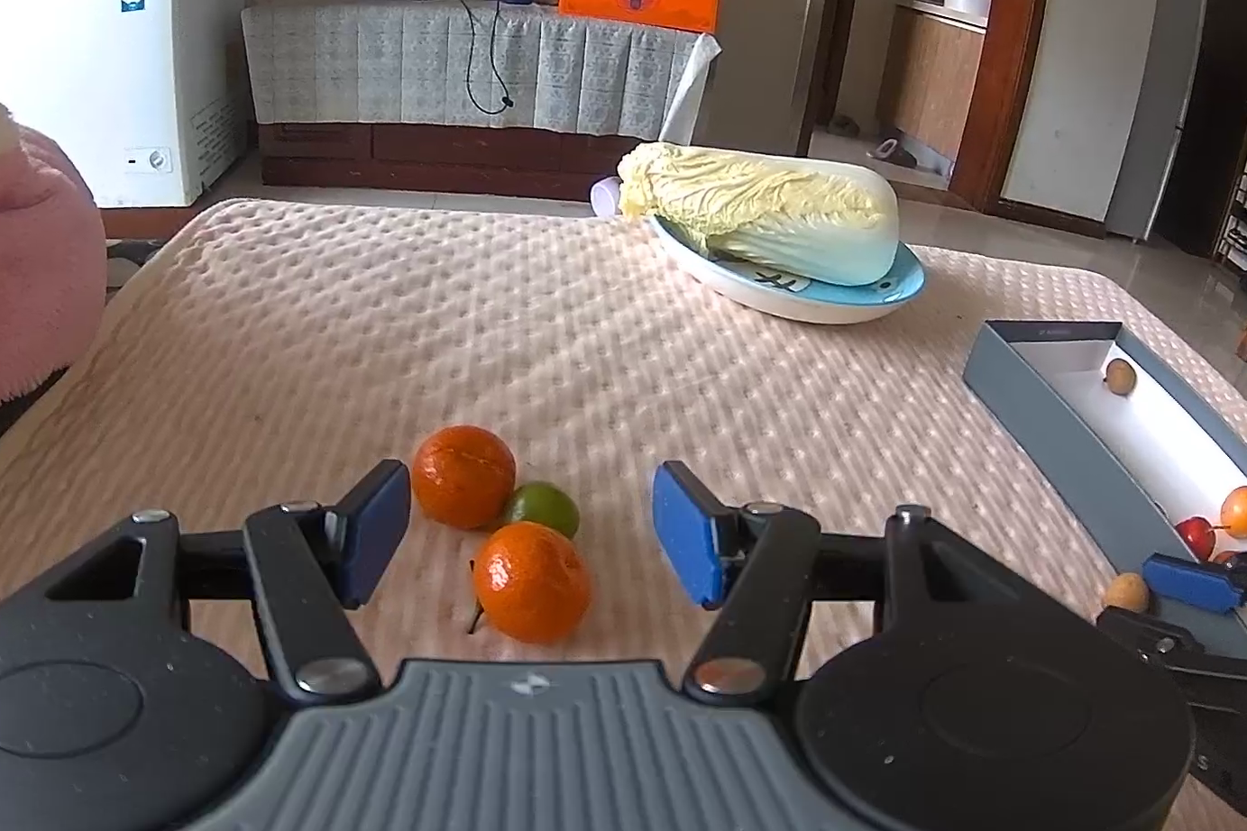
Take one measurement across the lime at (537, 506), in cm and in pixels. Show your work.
Physical size ≈ 2.6 cm
Edge pixels: (509, 501), (579, 514)
Apparent size = √((579 − 509)² + (514 − 501)²) = 71 px
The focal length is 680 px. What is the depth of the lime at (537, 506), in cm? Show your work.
Depth = focal length × physical size ÷ apparent size = 680 × 2.6 ÷ 71 = 24.9 cm
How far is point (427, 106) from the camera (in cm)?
169.2
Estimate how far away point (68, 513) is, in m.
0.217
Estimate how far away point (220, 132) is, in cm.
172.0
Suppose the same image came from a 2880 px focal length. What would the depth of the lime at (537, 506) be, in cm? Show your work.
Depth = focal length × physical size ÷ apparent size = 2880 × 2.6 ÷ 71 = 105.5 cm
